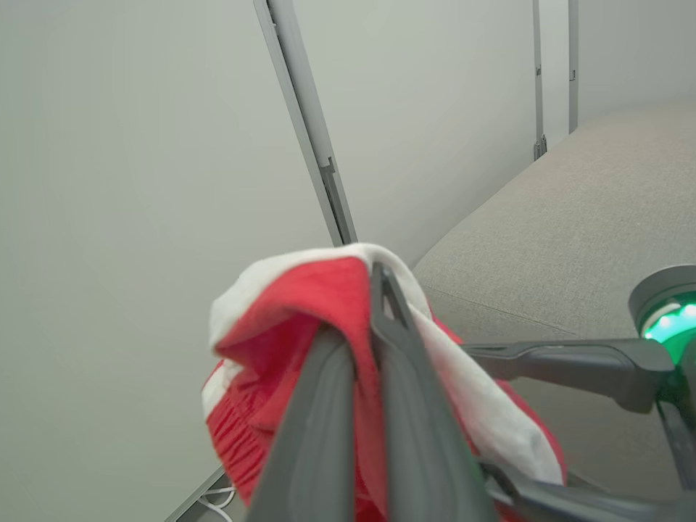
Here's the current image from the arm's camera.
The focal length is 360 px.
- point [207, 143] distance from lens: 57.0 cm
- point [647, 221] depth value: 45.6 cm
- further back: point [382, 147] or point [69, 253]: Point [382, 147]
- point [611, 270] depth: 40.7 cm
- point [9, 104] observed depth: 41.0 cm
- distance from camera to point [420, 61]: 85.5 cm
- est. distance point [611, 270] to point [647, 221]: 13.0 cm
